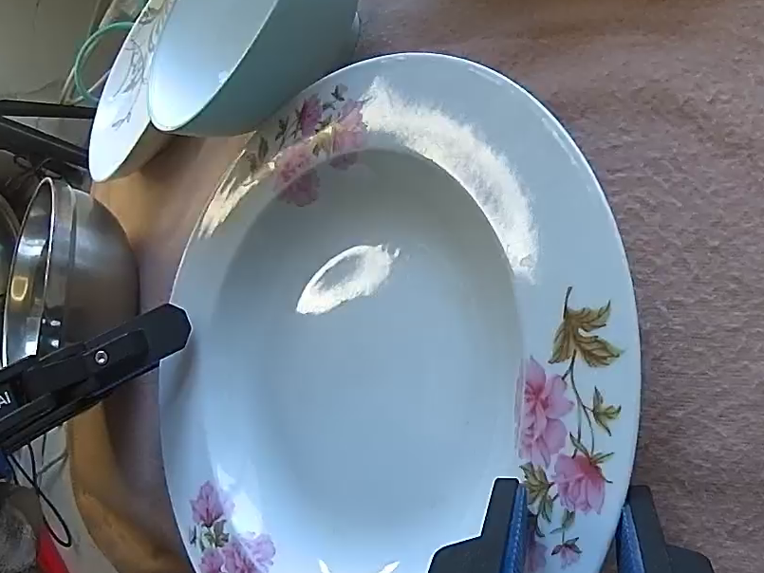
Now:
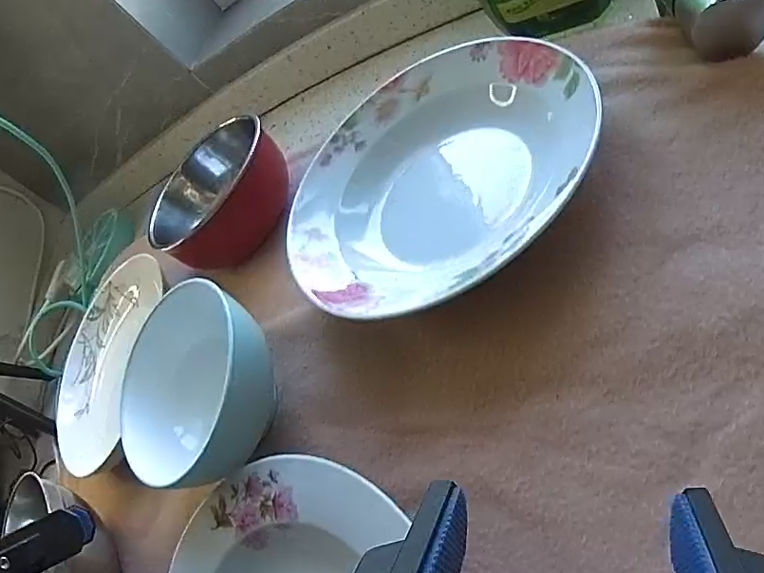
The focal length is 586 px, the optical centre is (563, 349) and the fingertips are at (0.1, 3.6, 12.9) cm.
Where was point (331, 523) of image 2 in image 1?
[413, 136]
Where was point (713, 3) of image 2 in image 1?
out of view
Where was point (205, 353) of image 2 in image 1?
out of view
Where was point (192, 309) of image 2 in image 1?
out of view
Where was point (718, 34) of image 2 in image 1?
out of view
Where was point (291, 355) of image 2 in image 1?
out of view
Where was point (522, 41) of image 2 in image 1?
out of view
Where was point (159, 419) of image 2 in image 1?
[194, 62]
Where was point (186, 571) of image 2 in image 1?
[204, 251]
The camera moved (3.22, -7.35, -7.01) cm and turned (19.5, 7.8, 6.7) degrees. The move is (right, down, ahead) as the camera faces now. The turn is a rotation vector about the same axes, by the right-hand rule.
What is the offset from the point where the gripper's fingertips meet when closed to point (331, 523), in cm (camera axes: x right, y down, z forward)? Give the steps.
Match in image 1: (413, 136)
Lens distortion: too large to triangulate
Depth by eye: about 23.1 cm
Right of the camera: about -10.0 cm
Down from the camera: about 7.5 cm
From the fingertips = (right, down, depth) - fingertips = (-10.0, 7.5, 23.1) - (0.1, 3.6, 12.9) = (-10.1, 3.9, 10.2) cm
Between the fingers? no
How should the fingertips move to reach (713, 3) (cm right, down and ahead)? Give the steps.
Match in image 1: out of view, so can't triangulate
Depth by eye: about 23.6 cm
Right of the camera: about 7.1 cm
Down from the camera: about -16.4 cm
From the fingertips = (right, down, depth) - fingertips = (7.1, -16.4, 23.6) - (0.1, 3.6, 12.9) = (7.0, -20.0, 10.7) cm
Between the fingers? no
